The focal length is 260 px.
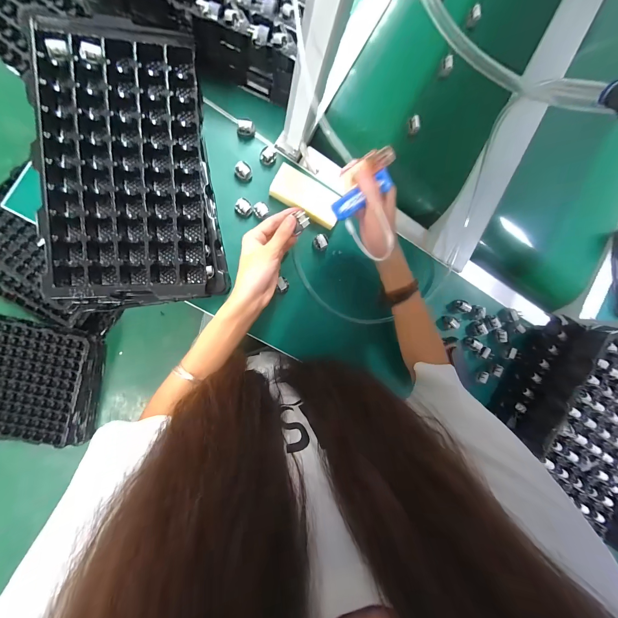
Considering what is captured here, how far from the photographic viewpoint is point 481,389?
509mm

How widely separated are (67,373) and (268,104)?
1.11 meters

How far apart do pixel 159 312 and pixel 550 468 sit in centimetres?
127.4

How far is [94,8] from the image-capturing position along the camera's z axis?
0.36 meters

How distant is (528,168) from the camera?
66.8 cm

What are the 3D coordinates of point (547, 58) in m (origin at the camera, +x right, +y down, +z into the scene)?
(0.482, -0.507, 0.529)

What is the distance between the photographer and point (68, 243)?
1.132ft

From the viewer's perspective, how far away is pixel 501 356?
531 mm

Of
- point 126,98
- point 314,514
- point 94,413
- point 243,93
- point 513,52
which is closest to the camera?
point 314,514

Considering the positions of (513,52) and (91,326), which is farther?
(91,326)

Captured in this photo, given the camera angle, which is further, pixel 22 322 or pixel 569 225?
pixel 22 322

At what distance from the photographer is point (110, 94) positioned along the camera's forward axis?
1.128 feet

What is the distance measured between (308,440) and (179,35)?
1.781 feet

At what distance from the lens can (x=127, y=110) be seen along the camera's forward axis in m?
0.35

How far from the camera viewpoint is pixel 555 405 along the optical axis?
45.2cm

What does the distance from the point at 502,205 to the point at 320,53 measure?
0.69 metres

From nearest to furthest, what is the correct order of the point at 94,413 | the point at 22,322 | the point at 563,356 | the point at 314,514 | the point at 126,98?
the point at 314,514 < the point at 126,98 < the point at 563,356 < the point at 22,322 < the point at 94,413

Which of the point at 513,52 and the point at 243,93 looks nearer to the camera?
the point at 243,93

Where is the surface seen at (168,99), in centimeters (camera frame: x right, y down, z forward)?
(-19.2, -28.7, 35.8)

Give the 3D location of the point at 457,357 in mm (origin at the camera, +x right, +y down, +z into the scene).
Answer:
(286, 94, 503)

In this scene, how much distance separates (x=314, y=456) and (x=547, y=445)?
44.4 cm

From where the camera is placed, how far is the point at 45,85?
326 millimetres

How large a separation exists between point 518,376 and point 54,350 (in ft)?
4.54
